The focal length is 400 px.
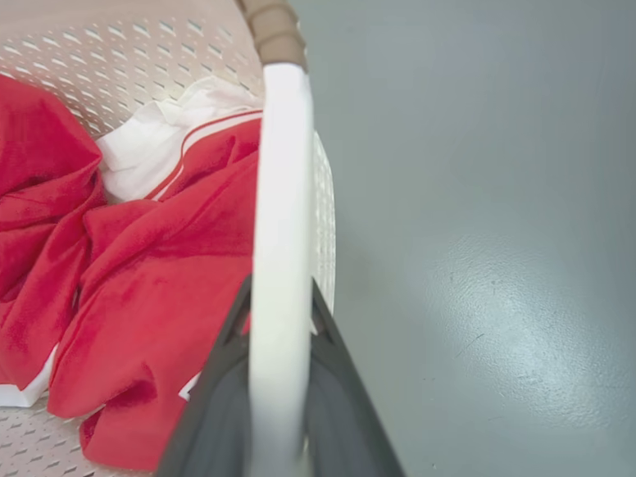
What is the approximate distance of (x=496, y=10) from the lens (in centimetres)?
26.3

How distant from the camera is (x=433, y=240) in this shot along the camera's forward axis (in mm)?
257

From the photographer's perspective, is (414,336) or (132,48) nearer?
(132,48)

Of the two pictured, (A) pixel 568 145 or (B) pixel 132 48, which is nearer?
(B) pixel 132 48

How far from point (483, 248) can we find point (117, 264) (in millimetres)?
206

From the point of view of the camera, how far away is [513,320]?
24.6 cm

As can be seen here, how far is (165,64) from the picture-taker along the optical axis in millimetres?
186

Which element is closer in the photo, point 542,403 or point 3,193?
point 3,193

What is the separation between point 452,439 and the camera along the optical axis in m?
0.244

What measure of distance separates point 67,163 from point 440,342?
0.784ft

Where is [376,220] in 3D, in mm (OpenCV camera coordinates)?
(36, -11, 263)

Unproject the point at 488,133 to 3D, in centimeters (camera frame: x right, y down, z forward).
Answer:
(10.1, -6.3, 25.8)

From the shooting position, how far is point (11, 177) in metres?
0.189

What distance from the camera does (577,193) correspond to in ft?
0.812

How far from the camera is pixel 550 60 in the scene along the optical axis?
10.08 inches

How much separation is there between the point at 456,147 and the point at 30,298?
25.7 centimetres

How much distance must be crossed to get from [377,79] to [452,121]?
54 mm

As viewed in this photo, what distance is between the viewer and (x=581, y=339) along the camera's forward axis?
240 millimetres

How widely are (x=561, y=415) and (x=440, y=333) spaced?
0.250 ft

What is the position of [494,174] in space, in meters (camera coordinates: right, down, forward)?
(0.103, -0.037, 0.256)

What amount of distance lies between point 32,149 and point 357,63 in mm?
203
